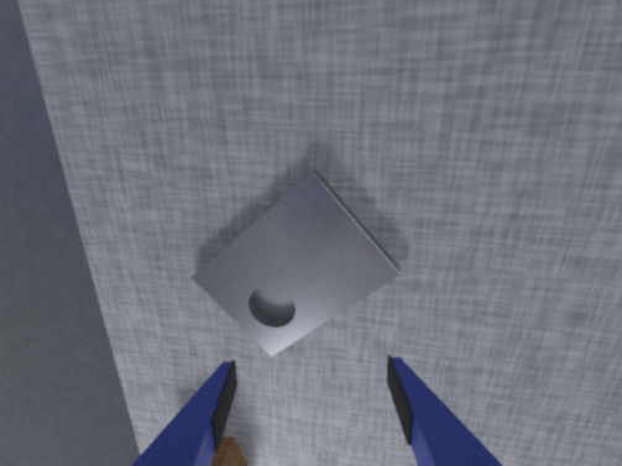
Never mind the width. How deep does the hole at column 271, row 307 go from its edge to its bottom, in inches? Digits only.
0.3
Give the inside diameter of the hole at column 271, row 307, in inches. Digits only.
1.3
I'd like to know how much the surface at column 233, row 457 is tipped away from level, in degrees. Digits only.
89
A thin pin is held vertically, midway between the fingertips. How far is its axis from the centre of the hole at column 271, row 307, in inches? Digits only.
1.8
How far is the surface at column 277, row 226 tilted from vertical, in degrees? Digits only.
90
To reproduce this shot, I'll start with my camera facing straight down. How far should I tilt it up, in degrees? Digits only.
24
